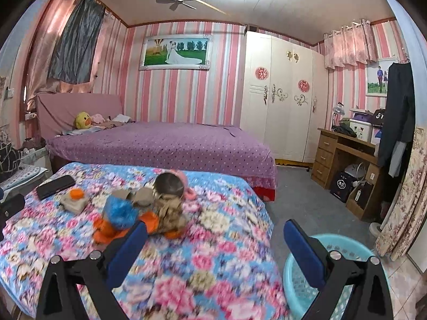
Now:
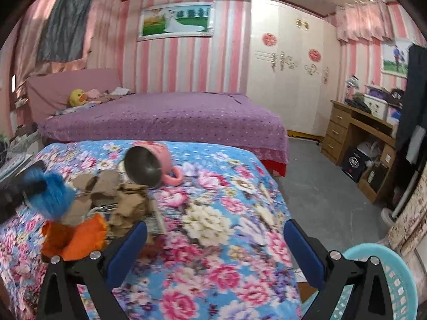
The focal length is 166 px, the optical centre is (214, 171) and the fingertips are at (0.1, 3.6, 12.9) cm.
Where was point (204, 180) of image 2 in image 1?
[211, 196]
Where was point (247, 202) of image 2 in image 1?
[239, 210]
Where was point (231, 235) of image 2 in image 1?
[230, 226]
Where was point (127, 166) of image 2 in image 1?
[157, 185]
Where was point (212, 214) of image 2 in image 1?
[217, 215]
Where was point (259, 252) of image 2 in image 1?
[247, 235]
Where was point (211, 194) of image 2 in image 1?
[216, 205]
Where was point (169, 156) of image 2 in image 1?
[186, 180]
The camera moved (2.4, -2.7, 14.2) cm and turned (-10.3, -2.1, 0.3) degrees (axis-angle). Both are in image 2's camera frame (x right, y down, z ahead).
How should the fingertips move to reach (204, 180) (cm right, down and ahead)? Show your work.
In image 1: (211, 196)
Lens distortion: too large to triangulate
Depth: about 29.3 cm
Right of the camera = (x - centre x) * depth / focal length = (204 - 214) * 29.3 / 166 = -1.8 cm
Down from the camera = (y - centre y) * depth / focal length = (180 - 171) * 29.3 / 166 = 1.6 cm
From the fingertips = (right, down, depth) - fingertips = (-1.8, 1.6, 29.3) - (0.1, 3.6, 12.9) = (-1.9, -2.0, 16.4) cm
Would the fingertips close on that exact spot? no
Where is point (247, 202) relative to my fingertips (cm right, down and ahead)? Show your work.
In image 1: (239, 210)
Lens distortion: small
With the camera's turn undone = (239, 210) rotated by (10.3, 2.1, -0.3) degrees = (245, 179)
Shift in y = 179 - 202 = -23 px
Pixels from centre = 179 - 171 = 8 px
Depth = (focal length * move down - pixels from centre * move ahead) / shift = (166 * (-2.7) - 8 * 14.2) / (-23) = (-448.2 - 113.6) / (-23) = -561.8 / (-23) = 24.4 cm
Right of the camera: about 5.0 cm
Down from the camera: about 4.7 cm
From the fingertips = (right, down, depth) - fingertips = (5.0, 4.7, 24.4) - (0.1, 3.6, 12.9) = (4.9, 1.1, 11.5) cm
Would the fingertips close on that exact spot? no
